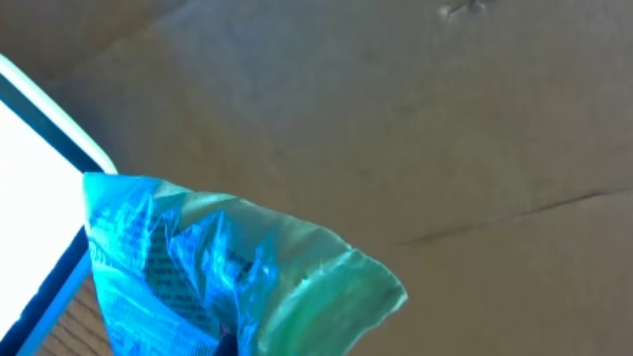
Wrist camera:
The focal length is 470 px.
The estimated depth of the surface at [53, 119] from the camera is 14.8 centimeters.
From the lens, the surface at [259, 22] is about 17.8 centimeters away.
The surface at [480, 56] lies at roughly 17.5 centimeters from the camera.
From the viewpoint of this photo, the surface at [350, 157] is 20.5 centimeters away.
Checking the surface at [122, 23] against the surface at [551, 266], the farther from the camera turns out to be the surface at [551, 266].
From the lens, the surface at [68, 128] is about 15.2 centimeters away.
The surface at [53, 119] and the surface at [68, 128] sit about 0.5 centimeters from each other.
